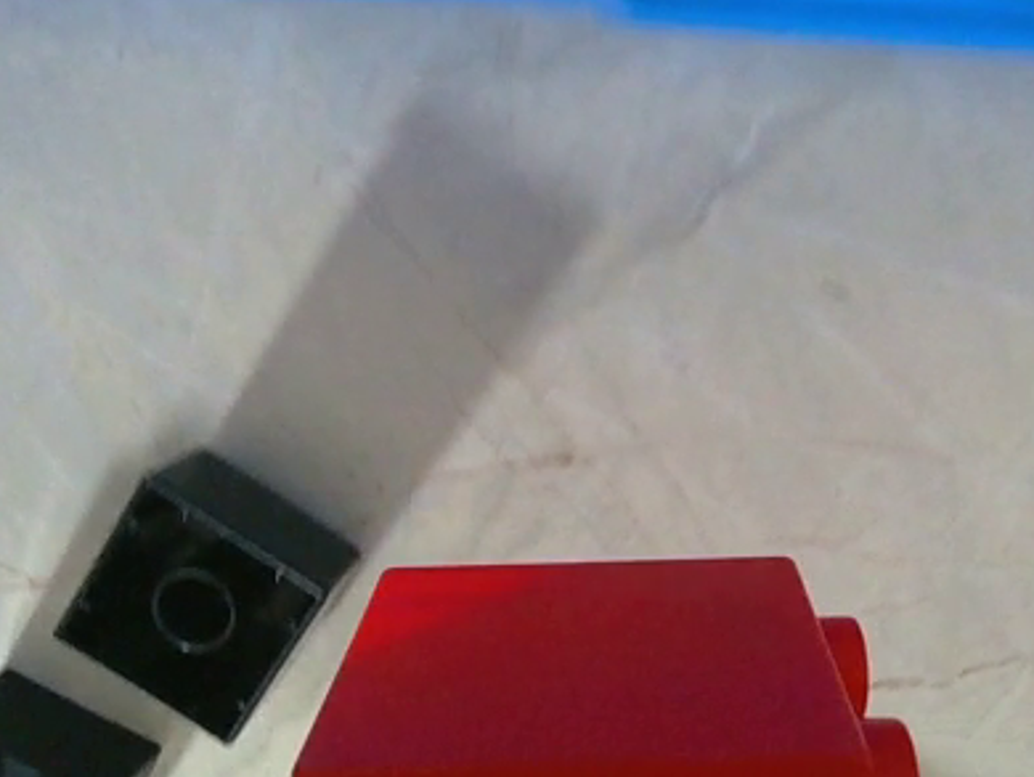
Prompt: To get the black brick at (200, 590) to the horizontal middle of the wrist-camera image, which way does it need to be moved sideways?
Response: right

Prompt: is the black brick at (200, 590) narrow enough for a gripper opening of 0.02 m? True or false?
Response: false

